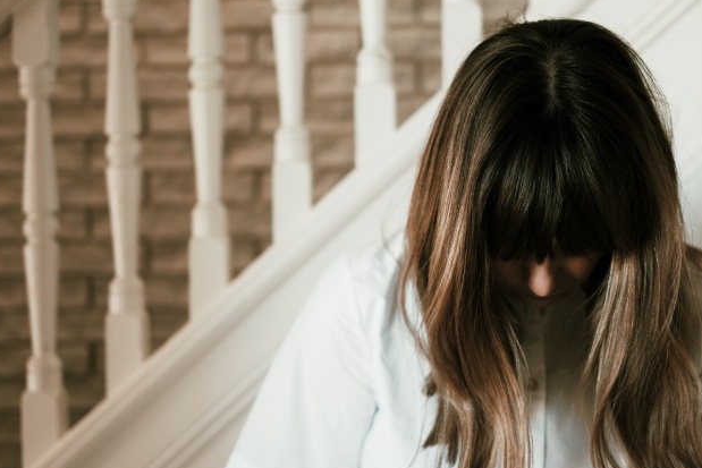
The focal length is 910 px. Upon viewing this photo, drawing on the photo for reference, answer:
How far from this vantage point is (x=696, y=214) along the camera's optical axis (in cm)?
135

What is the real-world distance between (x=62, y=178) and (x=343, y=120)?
30.4 inches

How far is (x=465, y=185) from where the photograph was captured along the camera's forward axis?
3.09 feet

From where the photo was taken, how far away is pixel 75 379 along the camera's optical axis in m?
2.43

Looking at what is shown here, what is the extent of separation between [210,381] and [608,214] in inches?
28.8

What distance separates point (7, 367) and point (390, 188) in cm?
153

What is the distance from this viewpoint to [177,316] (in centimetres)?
241

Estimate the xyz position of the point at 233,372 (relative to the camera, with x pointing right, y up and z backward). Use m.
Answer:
(-0.18, -0.22, -1.41)

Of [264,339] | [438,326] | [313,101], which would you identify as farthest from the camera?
[313,101]

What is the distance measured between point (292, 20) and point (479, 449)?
2.24ft

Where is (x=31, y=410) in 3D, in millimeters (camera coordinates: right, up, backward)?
(-514, -284, -1454)

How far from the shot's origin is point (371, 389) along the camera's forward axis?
46.7 inches

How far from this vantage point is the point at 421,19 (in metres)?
2.26

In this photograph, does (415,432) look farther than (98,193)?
No

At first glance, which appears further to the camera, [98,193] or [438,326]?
[98,193]

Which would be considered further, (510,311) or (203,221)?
(203,221)

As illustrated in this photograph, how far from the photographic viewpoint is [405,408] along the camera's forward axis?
1.18m

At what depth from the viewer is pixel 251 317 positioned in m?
1.41

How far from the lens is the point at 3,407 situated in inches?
96.6

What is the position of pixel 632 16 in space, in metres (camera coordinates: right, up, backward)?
(0.41, 0.32, -1.32)

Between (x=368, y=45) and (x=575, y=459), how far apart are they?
2.18ft

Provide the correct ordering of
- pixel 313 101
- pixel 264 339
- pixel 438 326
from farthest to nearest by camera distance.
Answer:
pixel 313 101 → pixel 264 339 → pixel 438 326

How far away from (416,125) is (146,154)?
122cm
